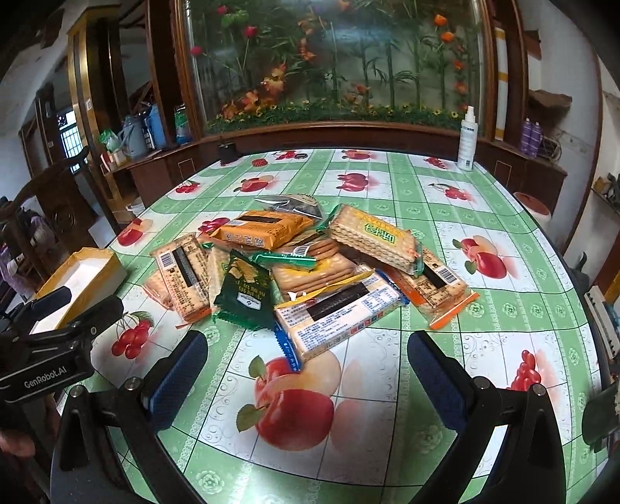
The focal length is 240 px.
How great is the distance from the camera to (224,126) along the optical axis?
4.098 feet

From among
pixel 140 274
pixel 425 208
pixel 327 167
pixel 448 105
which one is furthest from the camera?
pixel 448 105

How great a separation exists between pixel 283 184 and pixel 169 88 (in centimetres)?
152.4

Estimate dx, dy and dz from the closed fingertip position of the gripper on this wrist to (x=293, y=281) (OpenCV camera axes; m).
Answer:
(-0.013, -0.020, 0.070)

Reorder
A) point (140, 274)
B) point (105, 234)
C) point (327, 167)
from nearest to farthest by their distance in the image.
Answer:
1. point (140, 274)
2. point (327, 167)
3. point (105, 234)

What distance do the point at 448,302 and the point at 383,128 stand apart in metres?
1.171

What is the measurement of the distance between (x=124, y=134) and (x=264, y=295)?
1.822 m

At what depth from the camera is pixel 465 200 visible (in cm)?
36.9

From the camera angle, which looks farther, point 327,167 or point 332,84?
point 332,84

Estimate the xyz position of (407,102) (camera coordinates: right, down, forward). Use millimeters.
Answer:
(547, -874, 1009)

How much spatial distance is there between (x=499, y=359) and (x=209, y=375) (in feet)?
0.858

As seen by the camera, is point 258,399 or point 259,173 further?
point 259,173

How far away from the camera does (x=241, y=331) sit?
213mm

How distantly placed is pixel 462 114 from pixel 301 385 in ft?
4.880

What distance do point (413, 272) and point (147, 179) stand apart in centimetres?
176.9

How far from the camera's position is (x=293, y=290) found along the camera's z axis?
19.7 cm

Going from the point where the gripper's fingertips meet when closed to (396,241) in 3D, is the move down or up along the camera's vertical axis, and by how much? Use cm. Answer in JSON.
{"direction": "up", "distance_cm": 5.6}

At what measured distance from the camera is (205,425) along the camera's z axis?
0.143 meters

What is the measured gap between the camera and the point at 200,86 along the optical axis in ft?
3.601

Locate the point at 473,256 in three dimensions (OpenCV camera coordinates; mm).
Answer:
(213, -7, 254)

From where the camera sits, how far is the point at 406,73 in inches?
35.79

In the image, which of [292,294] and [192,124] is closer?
[292,294]

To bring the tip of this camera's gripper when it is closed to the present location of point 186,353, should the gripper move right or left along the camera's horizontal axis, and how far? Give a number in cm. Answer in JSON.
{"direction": "left", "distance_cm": 5.1}

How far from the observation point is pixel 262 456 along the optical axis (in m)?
0.125

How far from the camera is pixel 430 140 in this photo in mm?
1036

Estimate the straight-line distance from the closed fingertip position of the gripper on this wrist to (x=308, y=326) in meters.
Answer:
0.060

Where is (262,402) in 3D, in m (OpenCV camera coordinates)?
(-0.034, 0.108, 0.159)
